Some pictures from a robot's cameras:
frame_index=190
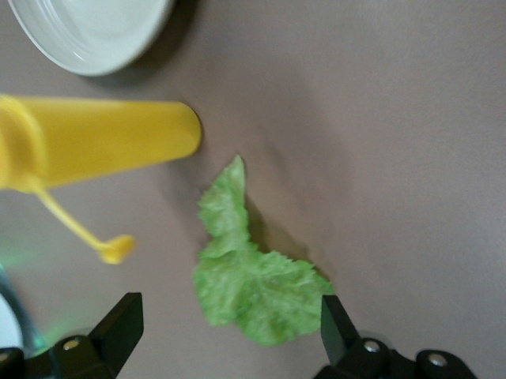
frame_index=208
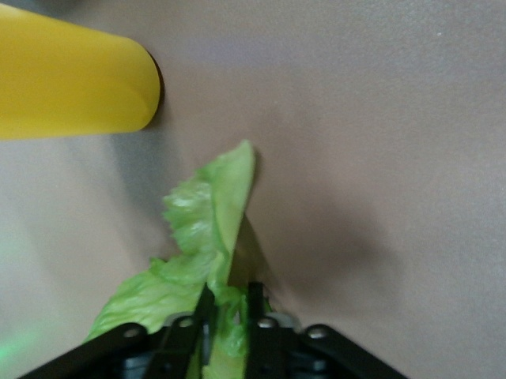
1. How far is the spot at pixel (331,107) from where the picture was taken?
approx. 11.9 cm
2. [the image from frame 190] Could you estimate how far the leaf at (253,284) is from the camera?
approx. 25.7 cm
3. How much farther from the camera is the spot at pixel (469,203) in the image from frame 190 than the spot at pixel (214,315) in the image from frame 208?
6.0 cm
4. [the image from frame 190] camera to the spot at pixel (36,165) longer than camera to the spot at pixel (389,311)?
no
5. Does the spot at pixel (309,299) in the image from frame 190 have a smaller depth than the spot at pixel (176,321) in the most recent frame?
no
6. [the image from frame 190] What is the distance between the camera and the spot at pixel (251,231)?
approx. 26.5 cm
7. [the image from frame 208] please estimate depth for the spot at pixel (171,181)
approx. 16.6 cm
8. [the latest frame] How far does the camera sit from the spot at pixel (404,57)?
approx. 10.4 cm
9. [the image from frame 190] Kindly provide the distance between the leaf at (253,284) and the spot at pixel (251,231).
approx. 4.5 cm
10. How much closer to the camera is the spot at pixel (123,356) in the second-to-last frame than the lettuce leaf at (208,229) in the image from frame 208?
2.5 cm
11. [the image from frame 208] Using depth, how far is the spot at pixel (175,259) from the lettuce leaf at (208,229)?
approx. 2.9 cm
